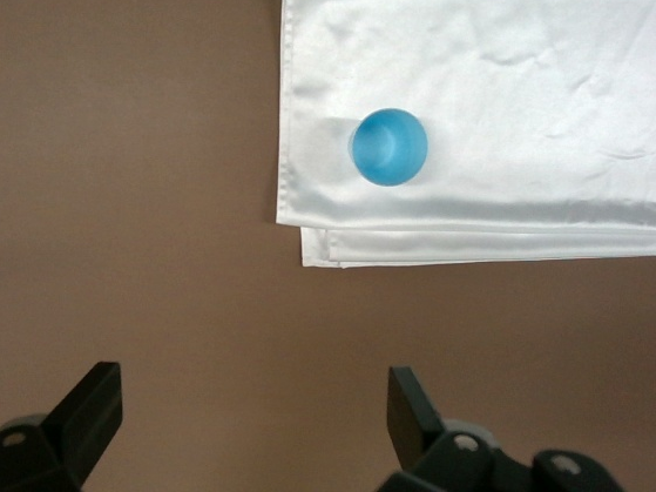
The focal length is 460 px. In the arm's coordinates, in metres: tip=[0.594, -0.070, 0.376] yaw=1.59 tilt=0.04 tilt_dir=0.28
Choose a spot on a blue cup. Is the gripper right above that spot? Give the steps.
Blue cup: pixel (389, 142)
Spot straight below the gripper: (272, 227)
Error right in the picture ~ 0.115 m
Error up in the picture ~ 0.094 m
Picture right, in the arm's axes = (cos(yaw), sin(yaw)) = (cos(1.59), sin(1.59)) = (-0.019, 1.000)
Picture up, in the arm's axes = (-sin(yaw), cos(yaw)) = (-1.000, -0.019)
Move = error right * picture right + error up * picture up = 0.115 * (-0.019, 1.000) + 0.094 * (-1.000, -0.019) = (-0.096, 0.113) m
Target = tip + move = (0.594, -0.070) + (-0.096, 0.113) = (0.498, 0.043) m
Length of the move = sqrt((-0.096)**2 + 0.113**2) = 0.148 m
Lined up (within 0.02 m)? 0.148 >= 0.02, so no
